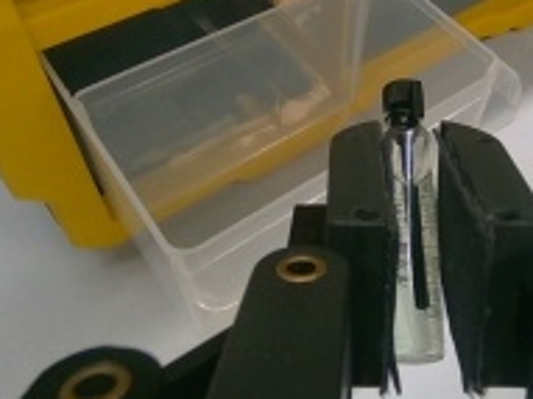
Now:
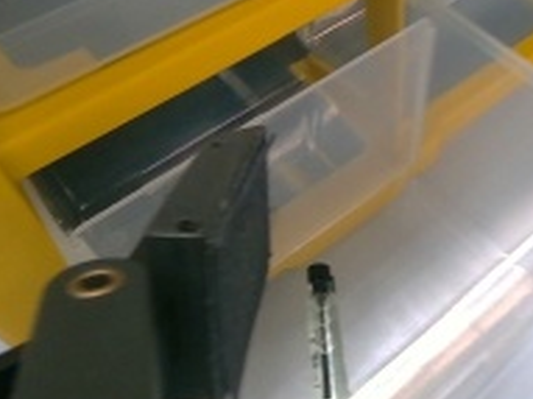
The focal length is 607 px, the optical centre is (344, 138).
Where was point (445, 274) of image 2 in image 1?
hidden
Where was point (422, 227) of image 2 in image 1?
hidden
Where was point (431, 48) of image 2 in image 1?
out of view
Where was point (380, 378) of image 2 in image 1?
hidden
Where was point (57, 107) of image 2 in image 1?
out of view
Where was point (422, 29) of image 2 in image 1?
out of view
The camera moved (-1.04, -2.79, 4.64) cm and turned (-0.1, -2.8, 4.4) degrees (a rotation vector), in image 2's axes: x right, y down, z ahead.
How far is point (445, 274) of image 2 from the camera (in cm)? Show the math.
Same point in image 1: hidden, so can't triangulate
Depth ≈ 23.3 cm
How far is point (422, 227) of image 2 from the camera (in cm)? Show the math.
Same point in image 1: hidden, so can't triangulate
Depth ≈ 24.7 cm
